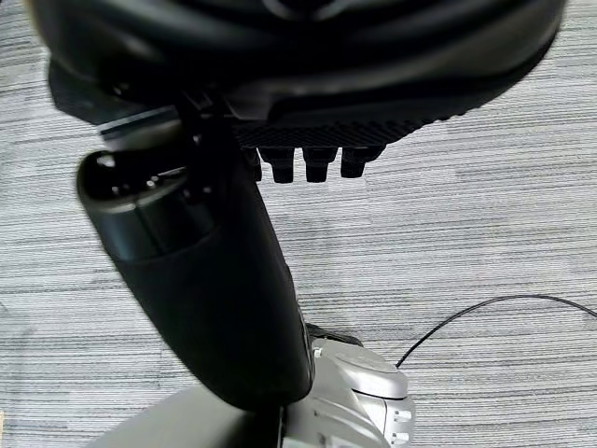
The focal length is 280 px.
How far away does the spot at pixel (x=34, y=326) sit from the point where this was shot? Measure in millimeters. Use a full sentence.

The spot at pixel (x=34, y=326) is at a depth of 701 mm.

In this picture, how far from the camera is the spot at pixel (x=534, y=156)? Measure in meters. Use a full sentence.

The distance between the lens and the spot at pixel (x=534, y=156) is 0.640 m.

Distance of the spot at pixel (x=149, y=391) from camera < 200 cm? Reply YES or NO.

YES.

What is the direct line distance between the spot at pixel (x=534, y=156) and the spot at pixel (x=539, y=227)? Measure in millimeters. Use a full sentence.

The distance separating the spot at pixel (x=534, y=156) and the spot at pixel (x=539, y=227) is roughly 166 mm.

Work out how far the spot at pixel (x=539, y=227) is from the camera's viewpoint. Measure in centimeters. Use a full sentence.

The spot at pixel (x=539, y=227) appears at a camera distance of 60.9 cm.

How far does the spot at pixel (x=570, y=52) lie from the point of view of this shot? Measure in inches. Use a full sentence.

From the lens, the spot at pixel (x=570, y=52) is about 27.1 in away.

